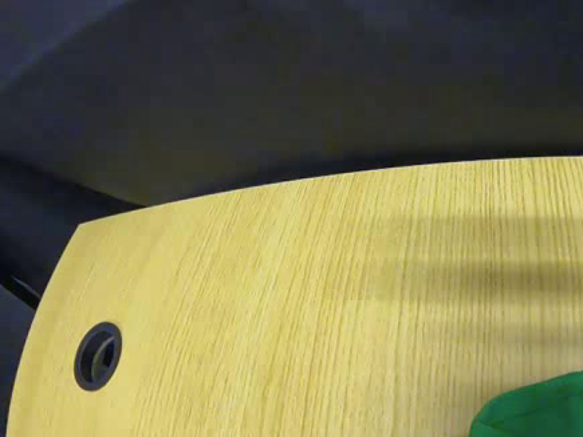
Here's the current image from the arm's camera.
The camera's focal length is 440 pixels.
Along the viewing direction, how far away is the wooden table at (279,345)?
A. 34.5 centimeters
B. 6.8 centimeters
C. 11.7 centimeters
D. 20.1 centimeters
D
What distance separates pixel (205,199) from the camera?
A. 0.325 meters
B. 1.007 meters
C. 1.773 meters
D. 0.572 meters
A
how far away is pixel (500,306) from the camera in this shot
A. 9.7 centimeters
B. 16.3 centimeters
B
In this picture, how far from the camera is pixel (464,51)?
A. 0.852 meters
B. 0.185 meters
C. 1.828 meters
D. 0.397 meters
B
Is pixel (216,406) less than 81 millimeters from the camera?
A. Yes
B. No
B
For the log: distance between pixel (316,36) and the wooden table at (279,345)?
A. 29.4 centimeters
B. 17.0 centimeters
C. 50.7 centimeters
B
